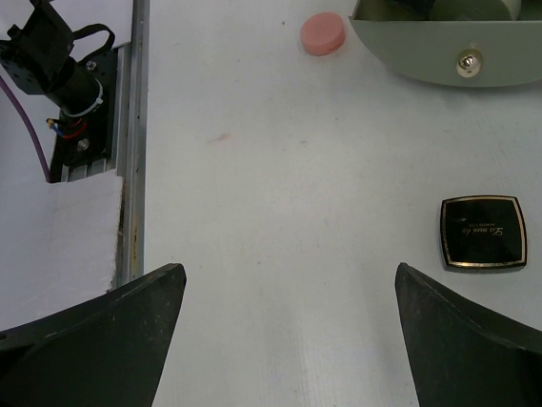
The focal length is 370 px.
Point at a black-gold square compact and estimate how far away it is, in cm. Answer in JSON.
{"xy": [484, 234], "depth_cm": 31.2}
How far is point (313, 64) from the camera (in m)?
0.458
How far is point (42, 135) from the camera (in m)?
0.552
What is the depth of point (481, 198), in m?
0.325
